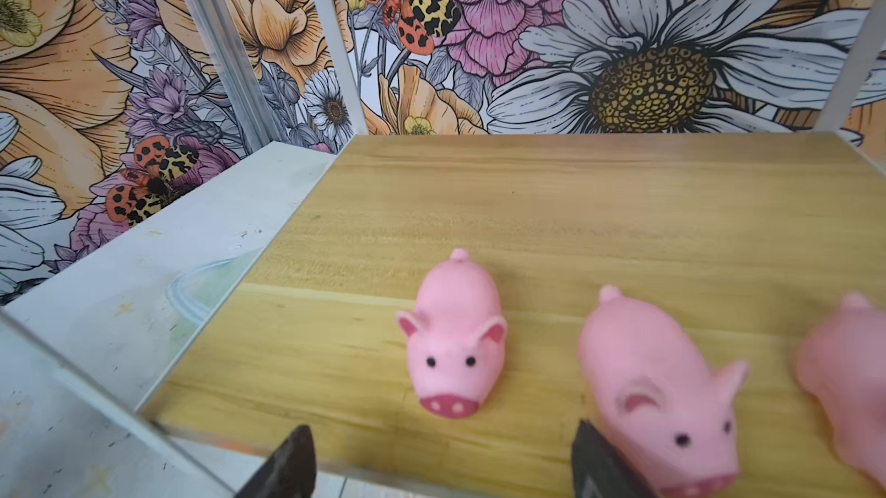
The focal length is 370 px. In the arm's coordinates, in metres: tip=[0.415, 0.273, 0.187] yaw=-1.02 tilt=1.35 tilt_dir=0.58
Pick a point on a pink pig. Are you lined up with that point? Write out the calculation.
Pink pig: at (454, 327)
Spot straight below the gripper: (446, 470)
Error right in the picture ≈ 0.005 m
Error up in the picture ≈ 0.026 m
Picture right, in the arm's axes = (cos(yaw), sin(yaw)) = (cos(-1.02), sin(-1.02)) = (0.523, -0.852)
Picture up, in the arm's axes = (-sin(yaw), cos(yaw)) = (0.852, 0.523)
Move = error right × picture right + error up × picture up = 0.005 × (0.523, -0.852) + 0.026 × (0.852, 0.523) = (0.025, 0.009) m
New position = tip + move = (0.415, 0.273) + (0.025, 0.009) = (0.440, 0.282) m
Length of the move = √(0.025² + 0.009²) = 0.027 m
Lined up (within 0.02 m)? 0.027 ≥ 0.02, so no
